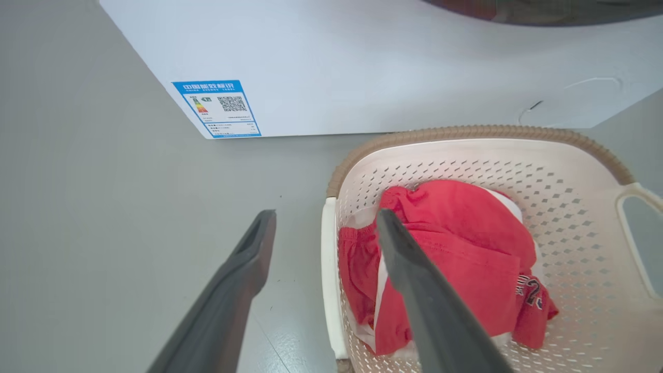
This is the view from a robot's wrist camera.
how far away is the surface at (x=117, y=171) from the camera in this shot
1. 77.8 cm 2. 37.6 cm
2
how far away is the surface at (x=568, y=341) from the camera in this shot
1. 51.0 cm 2. 24.0 cm 3. 35.0 cm 4. 16.5 cm
2
how far away is the surface at (x=456, y=187) from the camera in this shot
1. 54.4 cm 2. 28.2 cm
2
how far away is the surface at (x=89, y=267) from the camera in this shot
1. 33.2 cm 2. 17.2 cm 3. 123.5 cm 4. 64.0 cm
1
how far away is the surface at (x=124, y=70) from the camera in this shot
1. 43.5 cm 2. 96.7 cm 3. 64.8 cm
1
how far away is the surface at (x=591, y=171) from the camera in this shot
1. 242.1 cm 2. 23.7 cm 3. 111.6 cm 4. 51.4 cm
2
